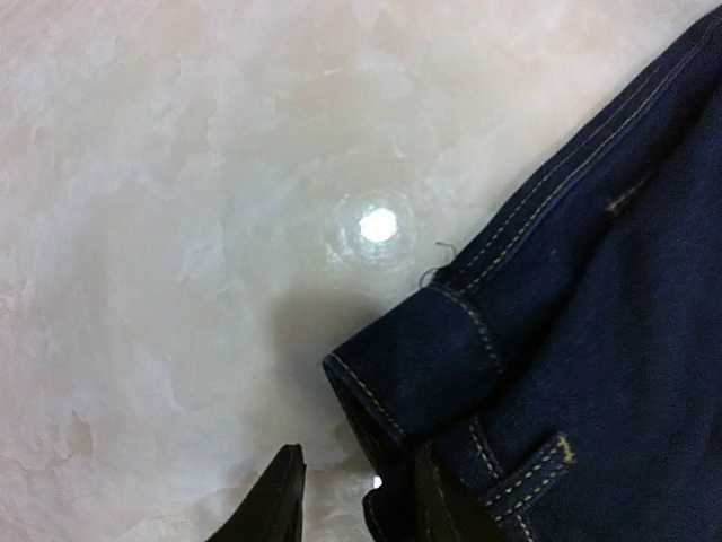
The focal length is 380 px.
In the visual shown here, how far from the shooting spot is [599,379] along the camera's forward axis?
0.095 m

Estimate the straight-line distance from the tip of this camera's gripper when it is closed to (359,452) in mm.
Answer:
30

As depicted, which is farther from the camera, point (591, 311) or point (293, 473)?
point (591, 311)

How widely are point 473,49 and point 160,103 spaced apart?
12.4 cm

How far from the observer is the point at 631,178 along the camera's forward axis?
0.118 m

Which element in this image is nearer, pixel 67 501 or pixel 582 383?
pixel 582 383

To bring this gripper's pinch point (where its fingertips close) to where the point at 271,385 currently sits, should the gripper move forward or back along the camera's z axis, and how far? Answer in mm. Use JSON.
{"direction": "forward", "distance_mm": 29}

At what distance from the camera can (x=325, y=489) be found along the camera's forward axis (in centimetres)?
12.0

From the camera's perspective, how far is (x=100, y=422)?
0.120 m

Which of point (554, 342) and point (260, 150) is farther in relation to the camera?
point (260, 150)

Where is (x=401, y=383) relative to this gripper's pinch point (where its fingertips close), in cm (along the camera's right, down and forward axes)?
(1.1, -2.0, 0.8)

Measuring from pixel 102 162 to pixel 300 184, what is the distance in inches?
3.29

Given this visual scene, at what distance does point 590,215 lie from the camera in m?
0.116

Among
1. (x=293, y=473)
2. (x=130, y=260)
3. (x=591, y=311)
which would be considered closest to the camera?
(x=293, y=473)

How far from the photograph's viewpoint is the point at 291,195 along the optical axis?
0.125 m

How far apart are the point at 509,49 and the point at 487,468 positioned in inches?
5.87

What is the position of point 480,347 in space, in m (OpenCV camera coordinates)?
(0.035, 0.024, 0.104)

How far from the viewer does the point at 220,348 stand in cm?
12.2

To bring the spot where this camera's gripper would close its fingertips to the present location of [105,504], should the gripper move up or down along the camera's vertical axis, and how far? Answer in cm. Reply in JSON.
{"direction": "down", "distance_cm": 4.9}

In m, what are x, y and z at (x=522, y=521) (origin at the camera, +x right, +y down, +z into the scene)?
(0.045, 0.070, 0.083)

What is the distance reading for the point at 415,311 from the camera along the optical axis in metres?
0.109

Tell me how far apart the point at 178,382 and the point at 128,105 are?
11.0 cm

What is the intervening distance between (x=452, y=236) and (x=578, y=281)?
0.146 ft

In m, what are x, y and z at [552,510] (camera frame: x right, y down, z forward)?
(0.055, 0.070, 0.084)

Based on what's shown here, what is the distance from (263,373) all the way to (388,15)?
14.2 centimetres

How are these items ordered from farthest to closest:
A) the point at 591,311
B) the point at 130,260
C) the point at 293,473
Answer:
the point at 130,260, the point at 591,311, the point at 293,473

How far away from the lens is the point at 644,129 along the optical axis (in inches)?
4.63
